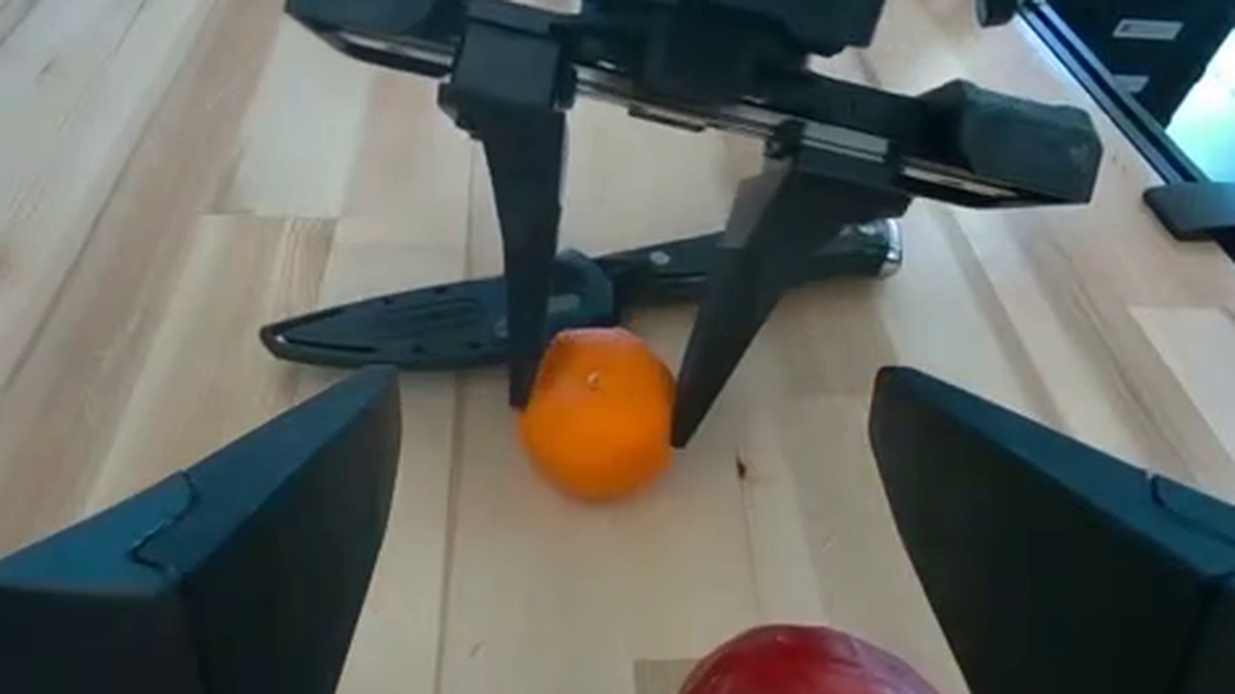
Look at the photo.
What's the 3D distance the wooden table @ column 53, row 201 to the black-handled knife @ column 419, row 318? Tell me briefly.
~14.3 centimeters
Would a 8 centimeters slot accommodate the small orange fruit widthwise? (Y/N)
Y.
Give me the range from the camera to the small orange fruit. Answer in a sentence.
The camera is 19.9 centimeters from the small orange fruit.
